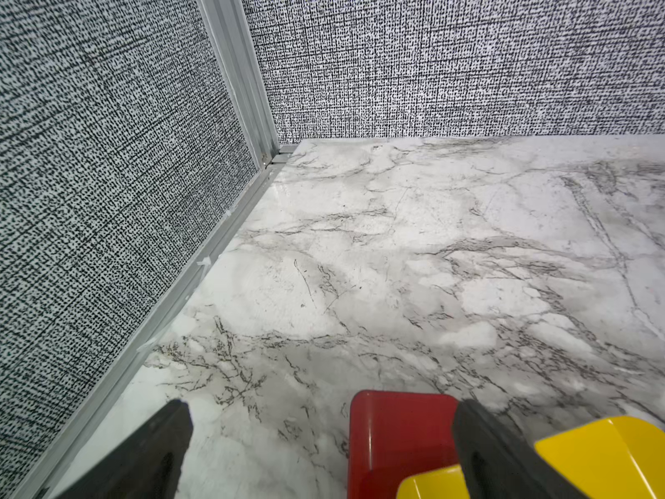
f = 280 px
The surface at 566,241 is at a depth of 0.239 metres.
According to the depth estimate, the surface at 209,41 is 0.358 metres from the camera.
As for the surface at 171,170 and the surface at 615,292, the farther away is the surface at 171,170.
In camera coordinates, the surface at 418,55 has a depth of 0.372 metres.
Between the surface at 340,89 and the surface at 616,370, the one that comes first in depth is the surface at 616,370.
